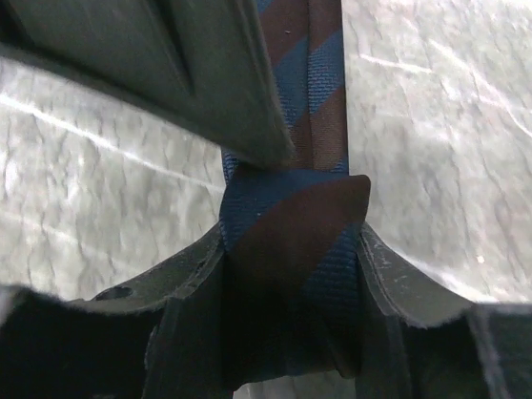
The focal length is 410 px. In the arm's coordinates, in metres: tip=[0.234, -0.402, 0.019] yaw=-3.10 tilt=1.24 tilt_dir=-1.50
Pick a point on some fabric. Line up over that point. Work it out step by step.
Fabric: pixel (294, 207)
Spot straight below the gripper: (300, 220)
Error right in the image ≈ 0.002 m
Error up in the image ≈ -0.003 m
Image right, in the arm's axes = (cos(yaw), sin(yaw)) = (cos(-3.10), sin(-3.10)) = (-0.999, -0.042)
Image up, in the arm's axes = (-sin(yaw), cos(yaw)) = (0.042, -0.999)
Move = error right × image right + error up × image up = 0.002 × (-0.999, -0.042) + (-0.003) × (0.042, -0.999) = (-0.002, 0.003) m
Target = tip + move = (0.234, -0.402) + (-0.002, 0.003) = (0.232, -0.399) m
Length of the move = √((-0.002)² + 0.003²) = 0.004 m
Lined up already (within 0.02 m)? 0.004 < 0.02, so yes
